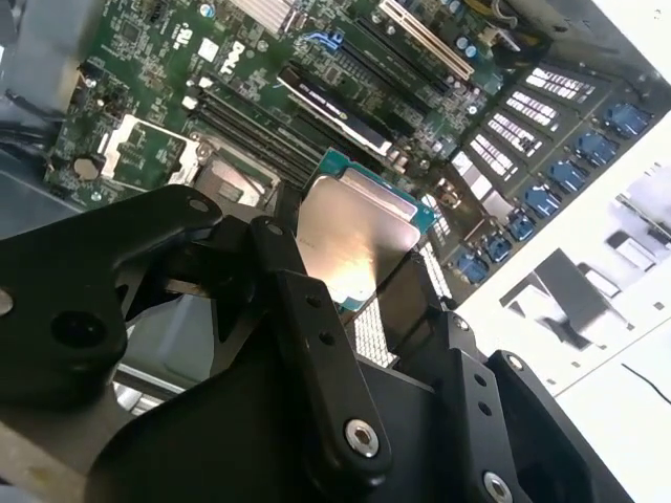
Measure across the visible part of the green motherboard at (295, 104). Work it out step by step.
Physical span: about 33.9 cm
Edge pixels: (71, 104), (486, 104)
Span in the image = 486 - 71 = 415 px
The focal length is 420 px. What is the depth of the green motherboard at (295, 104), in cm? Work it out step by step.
Depth = focal length * physical span / span in the image = 420 * 33.9 / 415 = 34.3 cm
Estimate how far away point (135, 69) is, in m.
0.321
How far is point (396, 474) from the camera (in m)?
0.066
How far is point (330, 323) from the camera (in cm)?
8.3
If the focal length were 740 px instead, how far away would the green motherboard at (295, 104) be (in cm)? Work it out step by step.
Depth = focal length * physical span / span in the image = 740 * 33.9 / 415 = 60.4 cm
